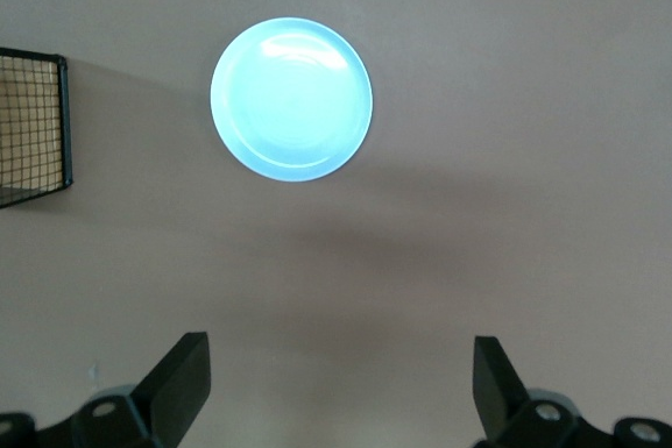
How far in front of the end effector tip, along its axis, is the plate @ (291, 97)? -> 38.5 cm.
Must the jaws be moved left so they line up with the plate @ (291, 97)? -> Yes.
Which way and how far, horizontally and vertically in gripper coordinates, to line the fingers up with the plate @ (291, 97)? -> Left 8.4 cm; up 11.8 cm.
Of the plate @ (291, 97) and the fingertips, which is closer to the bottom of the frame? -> The fingertips.
